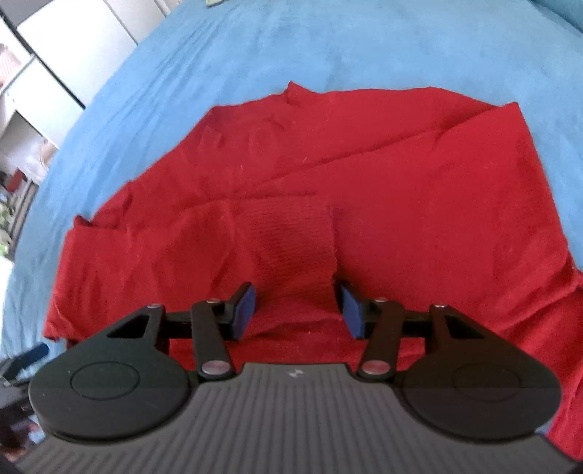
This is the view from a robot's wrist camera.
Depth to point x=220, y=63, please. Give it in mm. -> 313
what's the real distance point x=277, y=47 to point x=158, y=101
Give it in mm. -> 181
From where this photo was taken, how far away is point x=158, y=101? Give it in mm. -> 315
